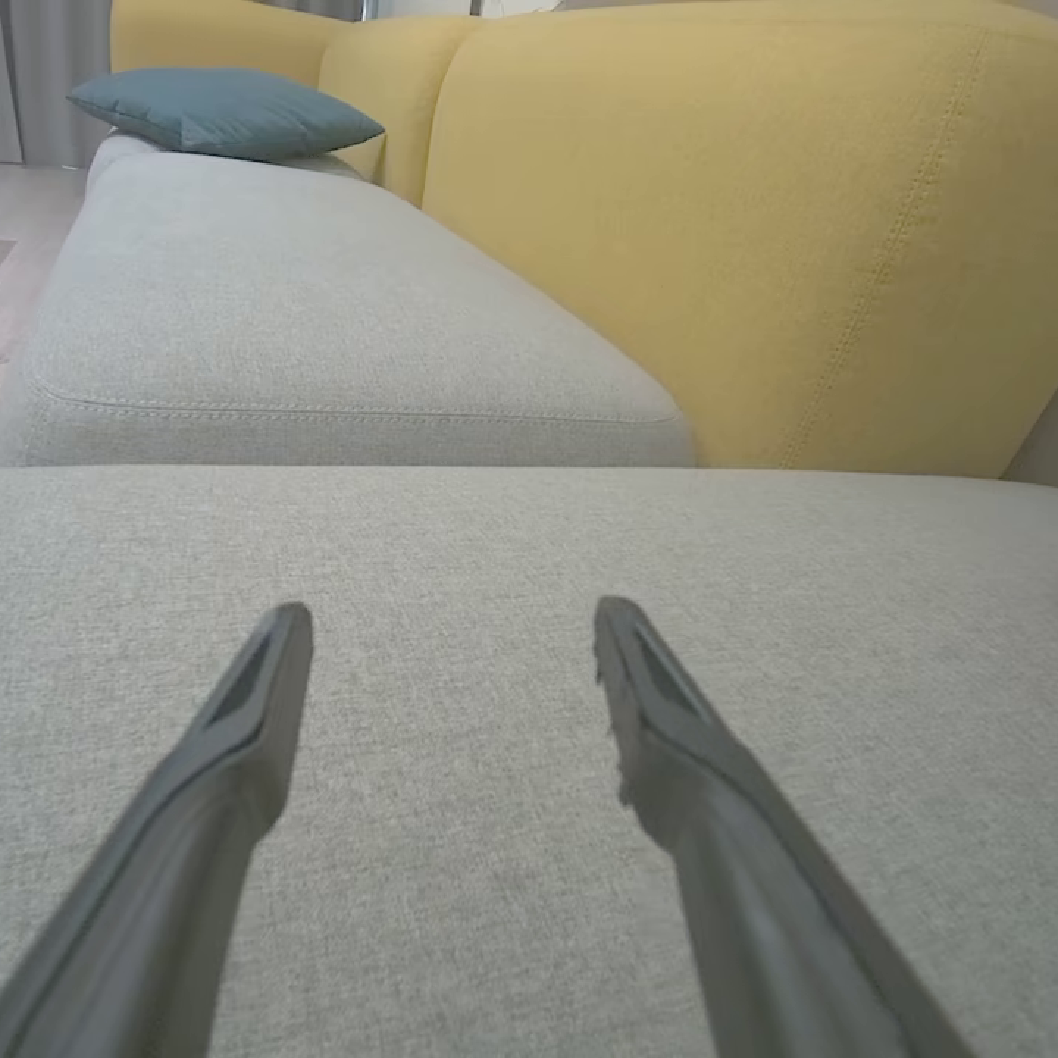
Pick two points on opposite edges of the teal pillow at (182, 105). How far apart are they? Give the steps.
Real size ~ 64.7 cm
Opposite edges: (71, 92), (382, 130)
Apparent size = sqrt((382 - 71)**2 + (130 - 92)**2) = 313 px
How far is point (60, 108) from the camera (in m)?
2.842
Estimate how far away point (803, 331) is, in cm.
58.2
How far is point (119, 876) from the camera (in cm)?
6.5
